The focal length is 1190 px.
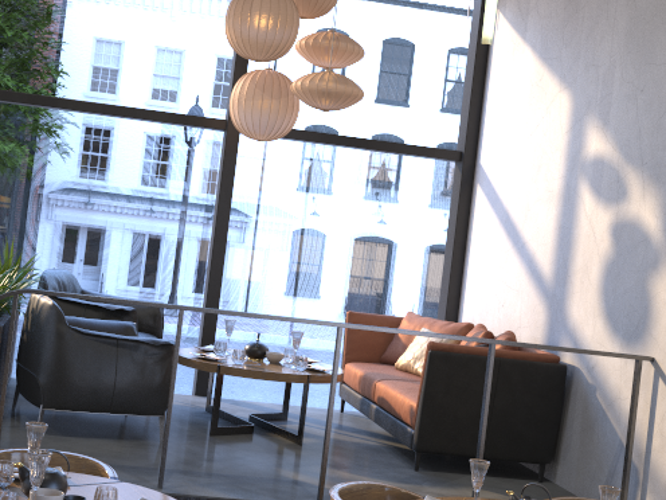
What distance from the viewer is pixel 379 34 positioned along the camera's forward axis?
26.5m

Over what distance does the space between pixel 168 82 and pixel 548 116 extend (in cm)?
1877

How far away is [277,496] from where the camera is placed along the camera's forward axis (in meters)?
5.71

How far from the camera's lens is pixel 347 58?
781 centimetres

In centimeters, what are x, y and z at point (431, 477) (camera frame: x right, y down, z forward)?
(54, 126, 671)

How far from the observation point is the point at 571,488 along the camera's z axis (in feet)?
22.3

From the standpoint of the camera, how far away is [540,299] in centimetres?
755

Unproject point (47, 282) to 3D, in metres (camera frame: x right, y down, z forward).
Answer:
(-1.88, 0.22, 7.77)

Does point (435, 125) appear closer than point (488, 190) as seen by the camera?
No

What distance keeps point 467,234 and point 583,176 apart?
2.06m

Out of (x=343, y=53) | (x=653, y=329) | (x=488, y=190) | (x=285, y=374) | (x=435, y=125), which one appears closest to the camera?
(x=653, y=329)

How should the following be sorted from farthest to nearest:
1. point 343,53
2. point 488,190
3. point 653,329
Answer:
point 488,190
point 343,53
point 653,329

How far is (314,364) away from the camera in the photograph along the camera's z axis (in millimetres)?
7612

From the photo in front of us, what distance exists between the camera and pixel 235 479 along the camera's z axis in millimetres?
5982

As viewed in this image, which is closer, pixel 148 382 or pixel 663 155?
pixel 663 155

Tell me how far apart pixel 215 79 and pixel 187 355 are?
62.3 ft

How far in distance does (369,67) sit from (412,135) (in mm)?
1781

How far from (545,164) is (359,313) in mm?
1922

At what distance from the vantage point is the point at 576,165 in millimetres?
7220

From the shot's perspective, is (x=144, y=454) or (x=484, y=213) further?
(x=484, y=213)

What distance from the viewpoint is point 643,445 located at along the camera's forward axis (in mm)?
6034

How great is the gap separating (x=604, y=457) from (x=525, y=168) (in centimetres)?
231

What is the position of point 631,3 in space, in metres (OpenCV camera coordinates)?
(1.67, -1.38, 6.71)
